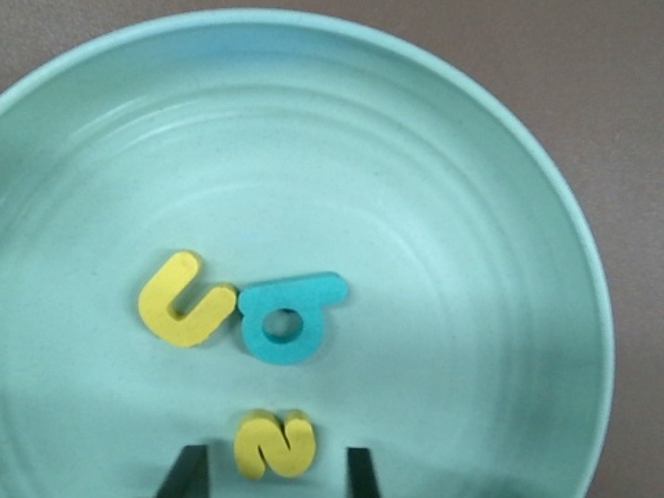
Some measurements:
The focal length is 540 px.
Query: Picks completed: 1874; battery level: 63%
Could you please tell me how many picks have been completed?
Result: 1874 picks
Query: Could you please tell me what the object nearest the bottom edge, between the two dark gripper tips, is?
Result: It is a yellow toy letter that looks like an N.
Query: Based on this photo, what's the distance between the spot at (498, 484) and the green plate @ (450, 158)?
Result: approx 10.3 cm
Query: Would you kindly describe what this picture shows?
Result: A pale green round dish on a brown surface holds two yellow letter-shaped pieces and one blue one, with dark gripper tips at the bottom edge.
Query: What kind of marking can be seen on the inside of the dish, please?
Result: Faint curved, concentric rings
